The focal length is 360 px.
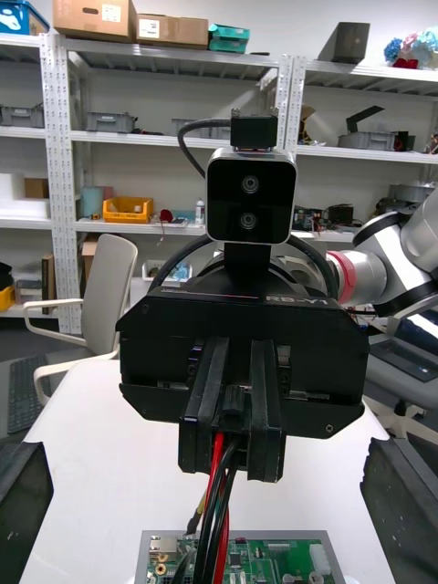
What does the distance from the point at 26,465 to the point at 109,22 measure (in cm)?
259.2

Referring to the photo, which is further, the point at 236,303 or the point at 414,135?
the point at 414,135

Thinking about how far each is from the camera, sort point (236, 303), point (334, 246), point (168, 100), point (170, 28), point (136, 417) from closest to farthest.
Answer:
1. point (236, 303)
2. point (136, 417)
3. point (170, 28)
4. point (168, 100)
5. point (334, 246)

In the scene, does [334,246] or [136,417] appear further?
[334,246]

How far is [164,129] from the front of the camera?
9.568 feet

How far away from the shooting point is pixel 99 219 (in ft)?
8.87

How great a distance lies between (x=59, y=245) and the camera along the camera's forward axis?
8.407ft

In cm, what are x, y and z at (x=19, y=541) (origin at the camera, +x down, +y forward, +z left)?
(6.0, 8.4, 4.7)

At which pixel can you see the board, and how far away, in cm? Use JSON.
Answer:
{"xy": [251, 558], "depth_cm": 34.4}

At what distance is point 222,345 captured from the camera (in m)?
0.15

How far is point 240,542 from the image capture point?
35.6cm

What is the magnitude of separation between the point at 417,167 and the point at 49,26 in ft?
9.96

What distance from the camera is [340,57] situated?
7.697ft

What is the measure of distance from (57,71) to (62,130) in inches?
13.79

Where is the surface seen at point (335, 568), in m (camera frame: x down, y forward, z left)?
(0.270, 0.342, -0.115)

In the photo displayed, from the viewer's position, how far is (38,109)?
2320mm

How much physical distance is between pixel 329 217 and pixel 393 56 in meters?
1.24

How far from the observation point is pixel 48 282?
2610 millimetres
